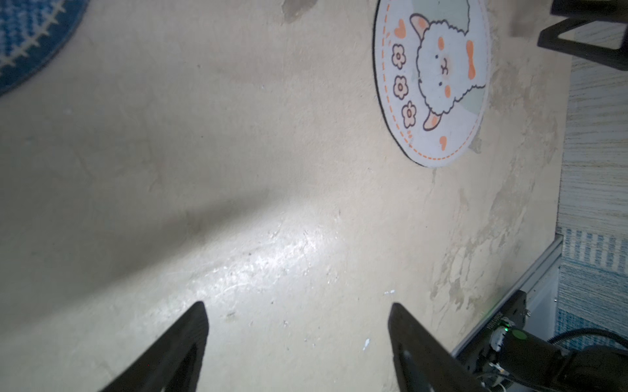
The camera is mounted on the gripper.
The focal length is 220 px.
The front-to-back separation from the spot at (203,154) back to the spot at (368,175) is 5.8 centimetres.
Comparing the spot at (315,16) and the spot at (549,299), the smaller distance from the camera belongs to the spot at (315,16).
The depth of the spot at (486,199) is 27.6 centimetres.
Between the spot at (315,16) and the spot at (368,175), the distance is 10.9 centimetres.
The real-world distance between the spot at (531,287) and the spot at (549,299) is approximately 11.6 centimetres.
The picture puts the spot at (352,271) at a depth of 18.2 centimetres.
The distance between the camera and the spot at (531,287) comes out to 38.6 centimetres.
